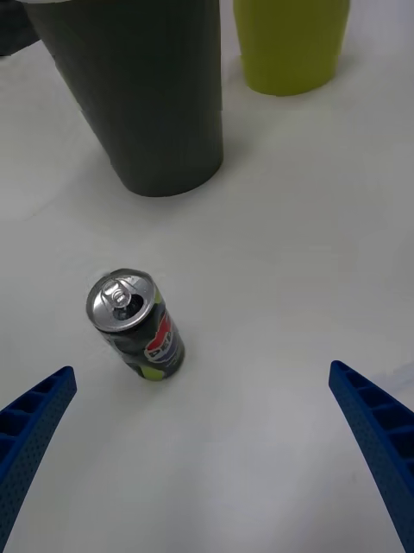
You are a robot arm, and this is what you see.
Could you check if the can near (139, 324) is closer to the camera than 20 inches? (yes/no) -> yes
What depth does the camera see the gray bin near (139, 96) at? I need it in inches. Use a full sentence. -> The range from the camera to the gray bin near (139, 96) is 13.3 inches.
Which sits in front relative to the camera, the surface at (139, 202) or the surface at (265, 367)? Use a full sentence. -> The surface at (139, 202) and the surface at (265, 367) differ in depth, and the closer of them is the surface at (265, 367).
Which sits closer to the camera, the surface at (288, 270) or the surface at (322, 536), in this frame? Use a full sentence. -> Of the surface at (288, 270) and the surface at (322, 536), the camera is closer to the surface at (322, 536).
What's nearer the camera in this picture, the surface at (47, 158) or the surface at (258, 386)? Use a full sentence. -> Of the surface at (47, 158) and the surface at (258, 386), the lower depth value goes to the surface at (258, 386).
